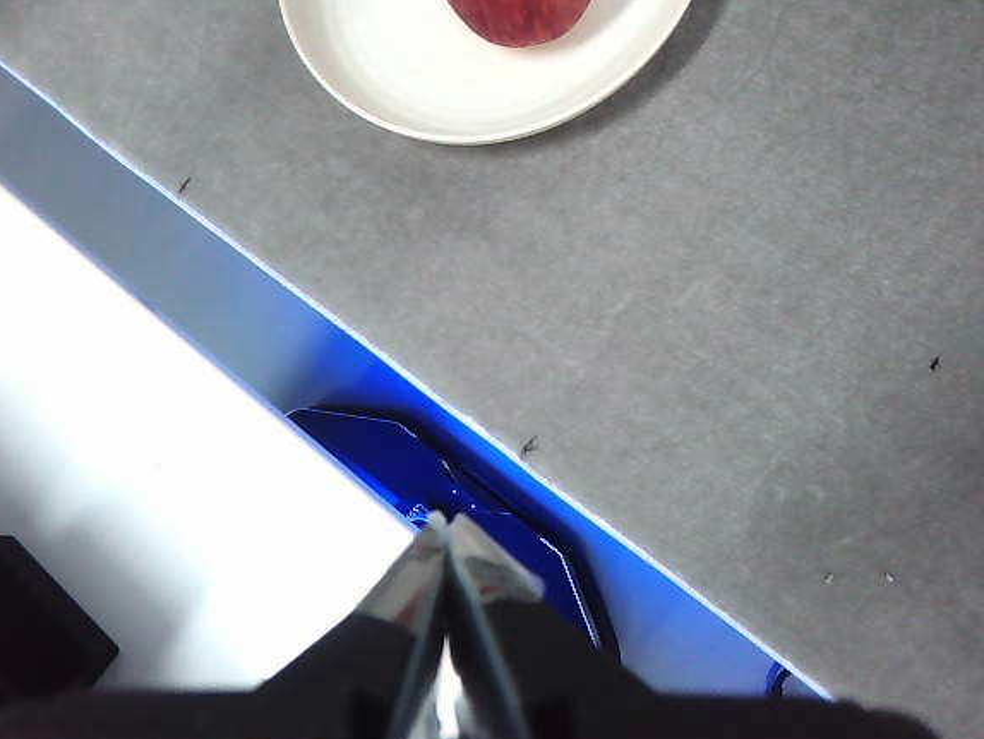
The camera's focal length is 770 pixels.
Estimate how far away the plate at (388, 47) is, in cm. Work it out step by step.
Physical size ~ 15.7 cm
Opposite edges: (306, 63), (645, 63)
Size in pixels = 645 - 306 = 339 px
Distance from the camera = focal length * physical size / size in pixels = 770 * 15.7 / 339 = 35.7 cm
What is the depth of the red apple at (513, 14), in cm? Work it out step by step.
Physical size ~ 5.4 cm
Opposite edges: (458, 14), (582, 14)
Size in pixels = 582 - 458 = 124 px
Distance from the camera = focal length * physical size / size in pixels = 770 * 5.4 / 124 = 33.5 cm
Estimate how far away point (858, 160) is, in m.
0.323
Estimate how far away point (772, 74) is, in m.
0.337
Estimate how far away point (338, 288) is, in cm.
36.6
